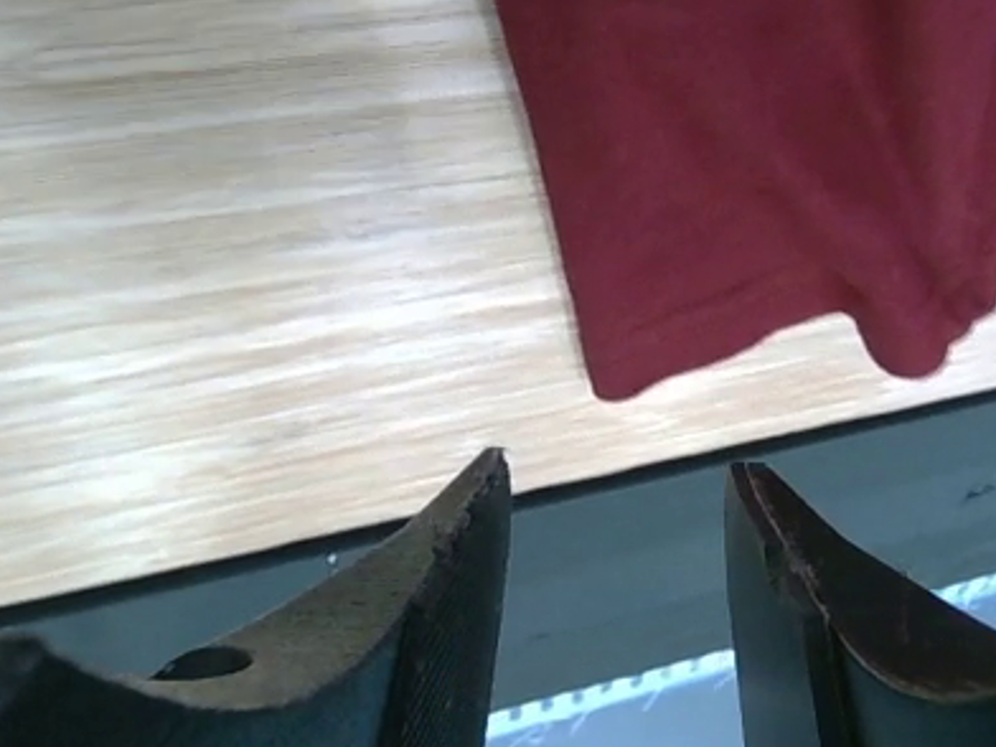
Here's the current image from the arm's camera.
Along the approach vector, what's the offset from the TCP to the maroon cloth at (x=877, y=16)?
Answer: 8.3 centimeters
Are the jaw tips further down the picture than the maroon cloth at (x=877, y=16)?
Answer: Yes
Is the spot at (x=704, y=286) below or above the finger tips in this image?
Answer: Above
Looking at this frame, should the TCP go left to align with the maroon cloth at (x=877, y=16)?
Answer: No
